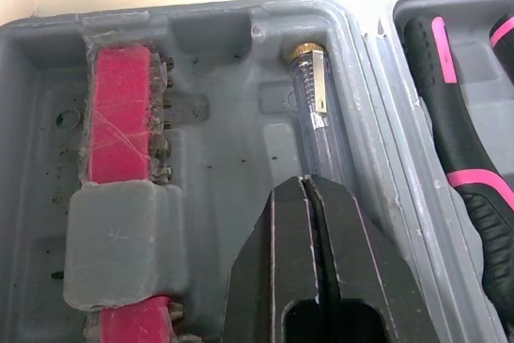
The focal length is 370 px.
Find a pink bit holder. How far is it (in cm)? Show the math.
Position in the image: (123, 116)
Edge pixels: (89, 112), (151, 115)
Span in the image = √((151 - 89)² + (115 - 112)²) = 62 px
Real span ≈ 1.7 cm
Depth = focal length · real span / span in the image = 370 · 1.7 / 62 = 10.1 cm
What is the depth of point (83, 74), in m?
0.125
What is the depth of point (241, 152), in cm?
11.5
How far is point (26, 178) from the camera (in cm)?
11.0
